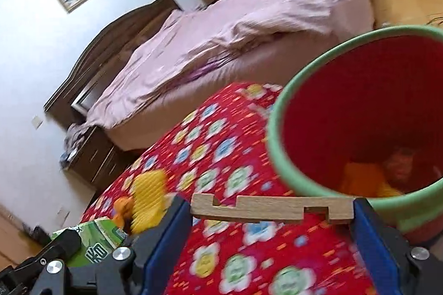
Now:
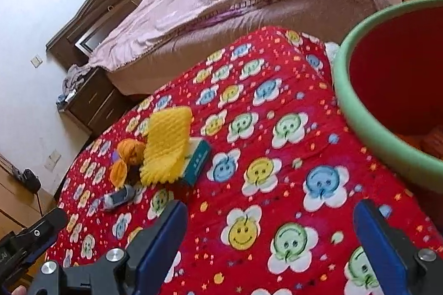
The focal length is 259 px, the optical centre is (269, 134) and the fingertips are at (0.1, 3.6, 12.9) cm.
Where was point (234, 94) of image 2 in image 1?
[201, 153]
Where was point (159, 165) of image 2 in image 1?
[144, 217]
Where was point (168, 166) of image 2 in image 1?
[150, 217]
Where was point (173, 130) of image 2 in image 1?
[151, 190]
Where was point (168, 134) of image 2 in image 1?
[148, 193]
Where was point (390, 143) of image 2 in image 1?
[313, 192]
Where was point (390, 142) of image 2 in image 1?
[312, 191]
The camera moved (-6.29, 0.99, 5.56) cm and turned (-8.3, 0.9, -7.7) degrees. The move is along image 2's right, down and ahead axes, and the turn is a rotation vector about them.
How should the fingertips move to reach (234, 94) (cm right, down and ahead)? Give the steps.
Same point in image 1: (201, 153)
Lens distortion: small
Without the rotation = (201, 153) rotated by (8.3, -0.9, 7.7) degrees = (197, 106)
Parallax in x = 197 - 234 = -37 px
Pixels from centre = 197 - 269 = -72 px
Depth = (focal length * move right - pixels from centre * move ahead) / parallax = (259 * (-6.29) - (-72) * 5.56) / (-37) = (-1629.11 - (-400.32)) / (-37) = -1228.79 / (-37) = 33.2 cm
Right of the camera: about -4.5 cm
Down from the camera: about -5.3 cm
Offset = (right, down, depth) - fingertips = (-4.5, -5.3, 33.2) - (0.1, 3.6, 12.9) = (-4.6, -8.9, 20.3) cm
Is that point where the fingertips would close? no
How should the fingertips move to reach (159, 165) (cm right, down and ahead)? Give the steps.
Same point in image 1: (144, 217)
Lens distortion: too large to triangulate
Depth by eye: about 24.2 cm
Right of the camera: about -11.0 cm
Down from the camera: about 3.1 cm
Offset = (right, down, depth) - fingertips = (-11.0, 3.1, 24.2) - (0.1, 3.6, 12.9) = (-11.1, -0.5, 11.3) cm
Is that point where the fingertips would close? no
